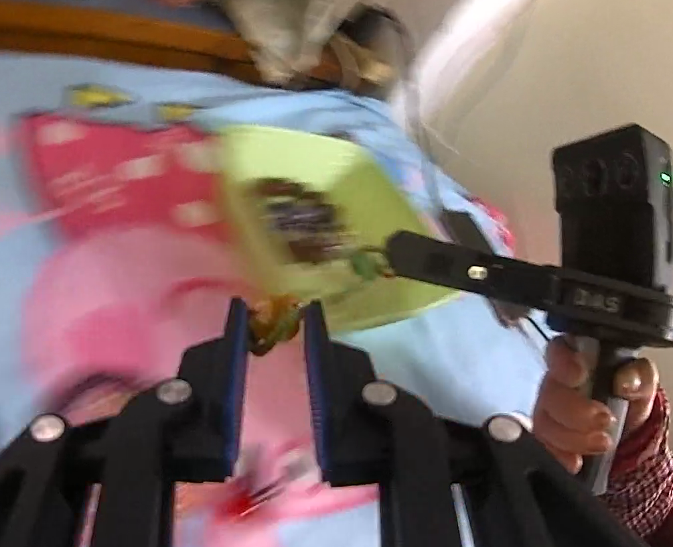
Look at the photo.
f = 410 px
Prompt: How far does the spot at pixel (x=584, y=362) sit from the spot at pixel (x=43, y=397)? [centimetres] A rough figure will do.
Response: Roughly 26cm.

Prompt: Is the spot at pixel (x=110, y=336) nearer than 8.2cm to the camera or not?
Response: no

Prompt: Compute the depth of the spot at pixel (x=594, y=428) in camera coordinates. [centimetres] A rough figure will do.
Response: 18cm from the camera.

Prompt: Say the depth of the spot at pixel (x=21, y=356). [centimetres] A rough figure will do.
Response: It's 15cm away.

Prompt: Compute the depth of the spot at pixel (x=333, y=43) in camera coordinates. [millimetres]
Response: Estimated at 579mm.

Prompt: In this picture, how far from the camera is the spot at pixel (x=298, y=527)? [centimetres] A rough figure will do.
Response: Its depth is about 19cm.

